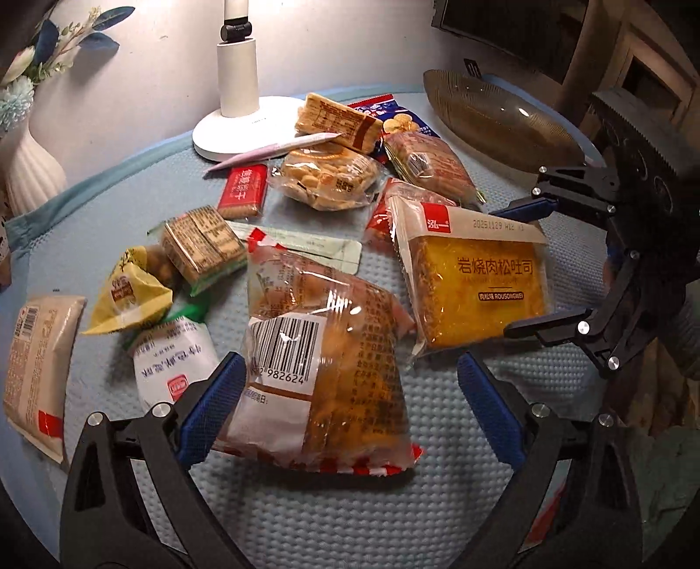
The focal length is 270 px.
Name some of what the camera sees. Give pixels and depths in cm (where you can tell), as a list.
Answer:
- clear bread packet [324,350]
- white lamp [236,88]: 23.1 cm
- blue textured mat [306,504]: 10.4 cm
- white vase [31,171]
- toast packet [477,285]: 14.8 cm
- dark glass bowl [495,118]

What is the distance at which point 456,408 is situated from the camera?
14.0cm

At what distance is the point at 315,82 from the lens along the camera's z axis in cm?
36.2

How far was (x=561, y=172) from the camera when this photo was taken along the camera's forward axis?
0.148 m

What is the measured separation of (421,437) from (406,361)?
4.8 centimetres

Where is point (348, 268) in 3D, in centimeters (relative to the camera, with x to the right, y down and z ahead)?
(-0.1, -0.8, 18.2)

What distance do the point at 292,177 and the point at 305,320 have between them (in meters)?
0.117

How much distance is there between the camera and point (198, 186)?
0.214 meters

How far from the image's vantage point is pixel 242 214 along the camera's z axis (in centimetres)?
18.9

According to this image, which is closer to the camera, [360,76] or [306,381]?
[306,381]

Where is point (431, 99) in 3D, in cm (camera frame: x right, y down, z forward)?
(10.6, -23.5, 28.1)

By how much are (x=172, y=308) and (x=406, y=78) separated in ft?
1.947

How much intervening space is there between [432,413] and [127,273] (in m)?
0.191

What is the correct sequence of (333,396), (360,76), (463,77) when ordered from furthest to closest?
1. (360,76)
2. (463,77)
3. (333,396)

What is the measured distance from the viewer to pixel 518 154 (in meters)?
0.236

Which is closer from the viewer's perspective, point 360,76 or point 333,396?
point 333,396

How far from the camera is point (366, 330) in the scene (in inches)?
4.38

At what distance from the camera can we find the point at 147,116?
0.767ft
